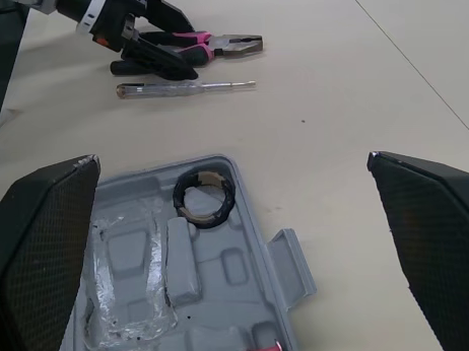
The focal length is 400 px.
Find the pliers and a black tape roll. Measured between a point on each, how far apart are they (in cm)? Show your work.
Pliers: pixel (201, 47), depth ≈ 42.0 cm
Black tape roll: pixel (197, 178), depth ≈ 30.4 cm
Gap across the image ≈ 12.2 cm
Depth gap = 42.0 - 30.4 = 11.6 cm
Total distance = √(gap across the image² + depth gap²) = √(12.2² + 11.6²) = 16.8 cm
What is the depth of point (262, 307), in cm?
23.5
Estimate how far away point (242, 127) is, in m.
0.358
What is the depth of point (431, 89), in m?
0.365
